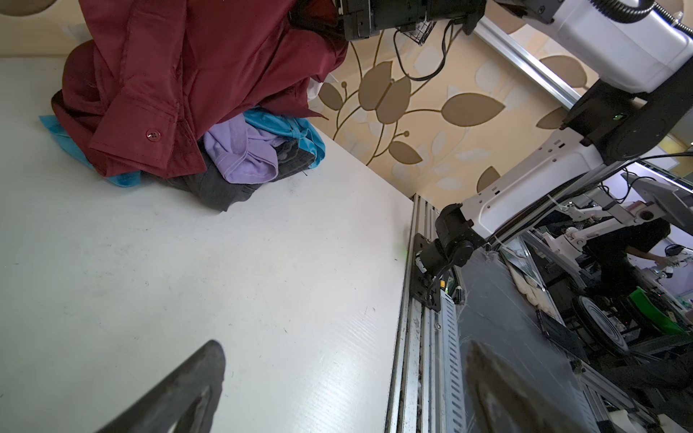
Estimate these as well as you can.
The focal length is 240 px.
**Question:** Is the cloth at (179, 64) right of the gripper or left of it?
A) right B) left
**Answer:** B) left

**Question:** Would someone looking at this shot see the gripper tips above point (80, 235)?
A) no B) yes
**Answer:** A) no

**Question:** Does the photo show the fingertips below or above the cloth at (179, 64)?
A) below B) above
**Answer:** A) below

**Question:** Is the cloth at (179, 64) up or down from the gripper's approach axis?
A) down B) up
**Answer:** B) up

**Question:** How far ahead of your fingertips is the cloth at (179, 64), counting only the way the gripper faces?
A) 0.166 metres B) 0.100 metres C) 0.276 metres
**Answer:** C) 0.276 metres

